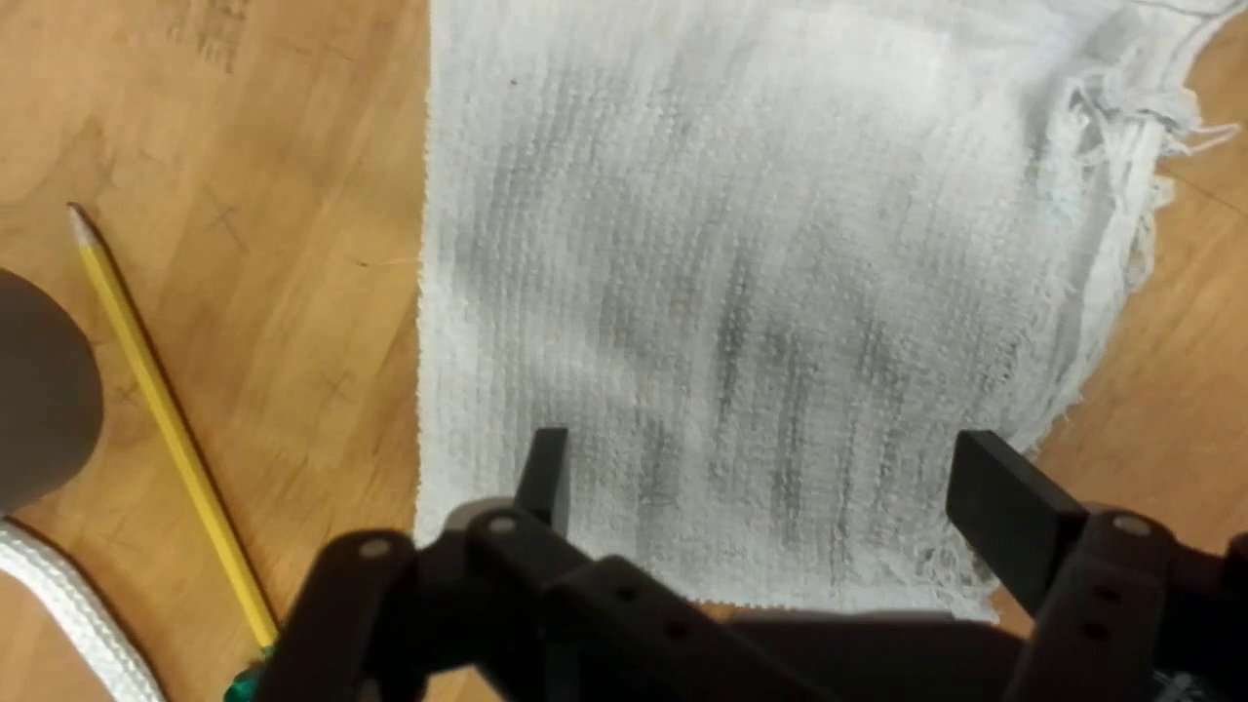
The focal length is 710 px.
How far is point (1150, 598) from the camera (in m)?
0.090
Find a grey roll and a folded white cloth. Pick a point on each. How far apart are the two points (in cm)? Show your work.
Grey roll: at (44, 389), depth ≈ 24.4 cm
Folded white cloth: at (741, 244), depth ≈ 22.3 cm
Difference in the image plane ≈ 23.9 cm
Depth difference = 24.4 - 22.3 = 2.1 cm
Straight-line distance = sqrt(difference in the image plane^2 + depth difference^2) = sqrt(23.9^2 + 2.1^2) = 24.0 cm
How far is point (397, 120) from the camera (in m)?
0.233
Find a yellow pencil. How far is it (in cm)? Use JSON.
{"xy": [176, 420], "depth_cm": 25.8}
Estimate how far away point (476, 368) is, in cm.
23.7
